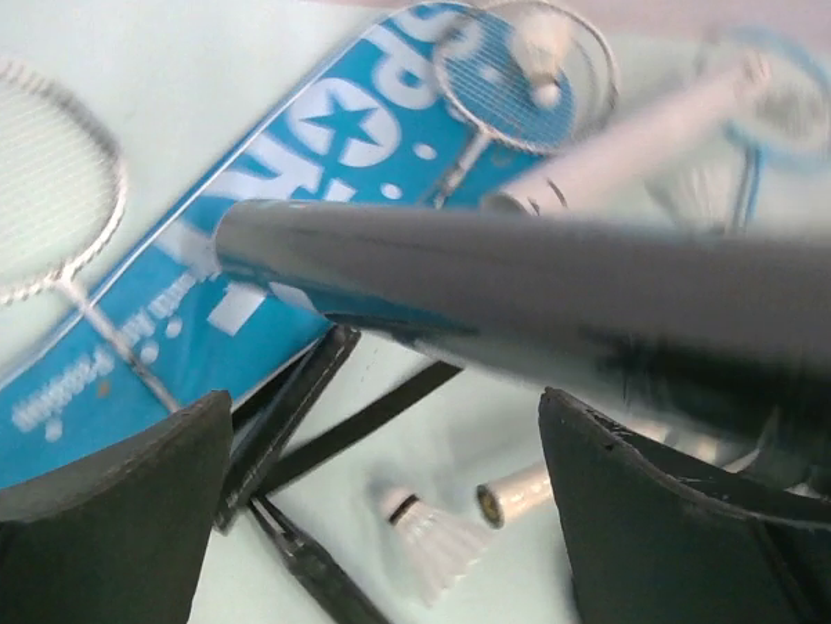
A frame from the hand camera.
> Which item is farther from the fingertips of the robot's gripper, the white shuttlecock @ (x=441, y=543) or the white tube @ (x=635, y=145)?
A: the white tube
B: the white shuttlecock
A
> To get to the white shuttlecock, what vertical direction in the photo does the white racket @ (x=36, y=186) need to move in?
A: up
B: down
B
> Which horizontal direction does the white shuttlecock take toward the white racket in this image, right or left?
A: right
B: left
B
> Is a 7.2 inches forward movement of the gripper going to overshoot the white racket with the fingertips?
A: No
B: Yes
A
